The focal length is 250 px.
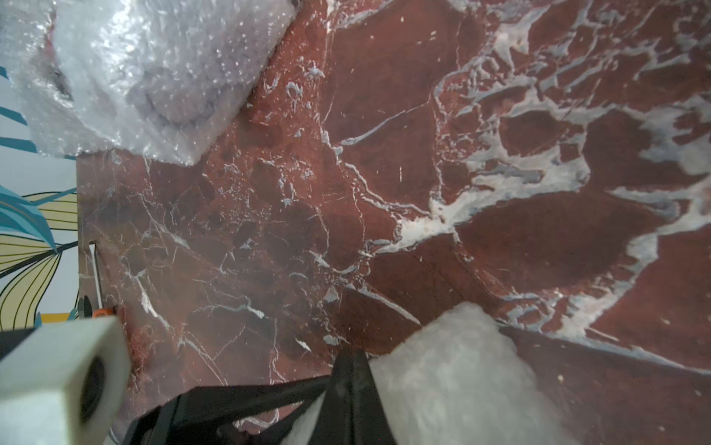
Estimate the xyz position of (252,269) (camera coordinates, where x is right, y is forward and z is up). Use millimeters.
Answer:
(-86, 221, -42)

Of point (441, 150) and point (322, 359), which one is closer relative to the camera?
point (441, 150)

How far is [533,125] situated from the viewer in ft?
0.400

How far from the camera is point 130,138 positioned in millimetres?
149

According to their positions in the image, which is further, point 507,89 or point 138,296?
point 138,296

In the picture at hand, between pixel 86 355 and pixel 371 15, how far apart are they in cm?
19.9

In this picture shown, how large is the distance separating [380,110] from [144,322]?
376mm

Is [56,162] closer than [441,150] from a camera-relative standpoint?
No

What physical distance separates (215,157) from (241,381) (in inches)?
7.82

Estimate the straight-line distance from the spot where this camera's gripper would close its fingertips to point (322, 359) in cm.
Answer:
10.9

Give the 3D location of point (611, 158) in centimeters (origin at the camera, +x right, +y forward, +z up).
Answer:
(11.6, 11.0, 2.5)

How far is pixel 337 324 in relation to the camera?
7.17 inches

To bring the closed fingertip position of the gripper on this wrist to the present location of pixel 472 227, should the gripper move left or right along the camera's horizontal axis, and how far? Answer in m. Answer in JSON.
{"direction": "right", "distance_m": 0.067}

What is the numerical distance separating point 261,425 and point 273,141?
235 millimetres

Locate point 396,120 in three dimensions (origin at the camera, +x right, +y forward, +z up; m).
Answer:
(0.029, 0.153, 0.057)

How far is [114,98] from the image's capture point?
139mm

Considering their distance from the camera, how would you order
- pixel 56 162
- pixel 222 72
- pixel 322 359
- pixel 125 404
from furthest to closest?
pixel 56 162 > pixel 125 404 > pixel 322 359 > pixel 222 72

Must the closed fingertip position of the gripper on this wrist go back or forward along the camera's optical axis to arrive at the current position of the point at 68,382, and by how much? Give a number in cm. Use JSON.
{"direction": "back", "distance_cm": 3.1}

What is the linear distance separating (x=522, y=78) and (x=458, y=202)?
6.3cm

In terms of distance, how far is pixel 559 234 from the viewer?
120mm

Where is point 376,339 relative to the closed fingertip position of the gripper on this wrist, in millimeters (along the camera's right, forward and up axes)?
(18, 73, -25)

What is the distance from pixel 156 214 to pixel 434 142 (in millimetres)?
314

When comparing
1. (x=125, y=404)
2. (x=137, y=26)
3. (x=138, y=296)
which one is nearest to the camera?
(x=137, y=26)

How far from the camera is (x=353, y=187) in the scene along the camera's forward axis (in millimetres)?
170

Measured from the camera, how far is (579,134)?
114 mm

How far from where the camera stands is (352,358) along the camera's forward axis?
0.087m

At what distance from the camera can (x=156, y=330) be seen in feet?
1.007
